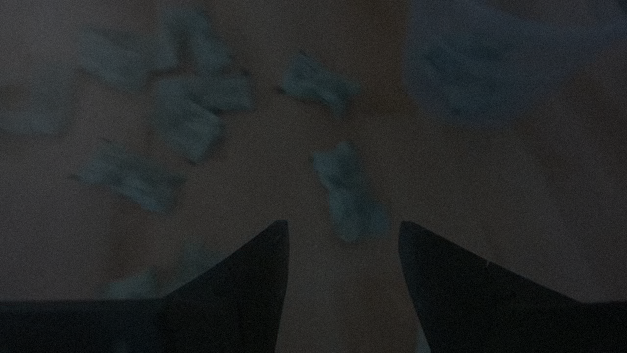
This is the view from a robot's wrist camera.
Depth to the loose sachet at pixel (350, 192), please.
Roughly 0.169 meters
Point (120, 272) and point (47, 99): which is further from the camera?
Point (47, 99)
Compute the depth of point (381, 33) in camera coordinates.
Roughly 0.232 meters
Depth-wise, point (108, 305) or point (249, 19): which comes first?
Point (108, 305)
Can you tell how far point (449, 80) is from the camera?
Roughly 0.161 meters
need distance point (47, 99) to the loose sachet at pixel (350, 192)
Roughly 0.194 meters
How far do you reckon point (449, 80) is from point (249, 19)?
Roughly 0.157 meters
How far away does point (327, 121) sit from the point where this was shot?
Roughly 0.198 meters
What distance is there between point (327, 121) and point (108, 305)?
Roughly 0.173 meters
